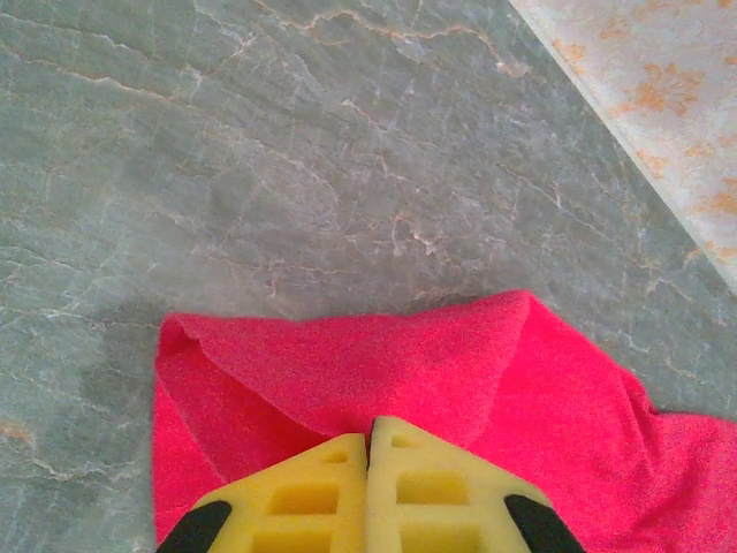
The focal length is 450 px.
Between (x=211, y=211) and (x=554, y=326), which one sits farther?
(x=554, y=326)

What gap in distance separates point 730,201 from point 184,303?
19.85 inches

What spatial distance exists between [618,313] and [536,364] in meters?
0.124

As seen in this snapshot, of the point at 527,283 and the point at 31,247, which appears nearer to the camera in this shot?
the point at 31,247

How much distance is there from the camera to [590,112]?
398 mm

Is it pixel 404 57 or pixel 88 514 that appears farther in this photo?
pixel 404 57

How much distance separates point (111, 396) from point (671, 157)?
1.647ft

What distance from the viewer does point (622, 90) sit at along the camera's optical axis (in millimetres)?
406

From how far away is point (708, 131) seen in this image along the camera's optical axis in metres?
0.397

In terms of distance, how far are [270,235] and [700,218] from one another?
1.479ft

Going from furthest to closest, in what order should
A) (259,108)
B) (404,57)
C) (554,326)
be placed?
(554,326)
(404,57)
(259,108)

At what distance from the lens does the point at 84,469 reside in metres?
0.210

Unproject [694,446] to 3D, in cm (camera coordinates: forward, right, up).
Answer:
(40.5, 30.0, -15.2)

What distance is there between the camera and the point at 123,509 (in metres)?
0.216

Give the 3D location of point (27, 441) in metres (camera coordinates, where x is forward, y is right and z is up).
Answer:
(0.202, -0.151, -0.074)

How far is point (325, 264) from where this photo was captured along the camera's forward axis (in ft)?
0.895

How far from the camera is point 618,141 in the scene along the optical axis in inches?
16.26

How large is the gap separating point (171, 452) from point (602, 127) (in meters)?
0.423

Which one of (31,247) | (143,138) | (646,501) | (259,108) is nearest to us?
(31,247)

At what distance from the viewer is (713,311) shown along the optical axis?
1.509 ft

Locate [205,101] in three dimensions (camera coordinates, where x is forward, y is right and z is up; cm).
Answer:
(24.9, -8.7, 9.7)

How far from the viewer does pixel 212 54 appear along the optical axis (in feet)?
0.828

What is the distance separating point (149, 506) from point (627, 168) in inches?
17.80
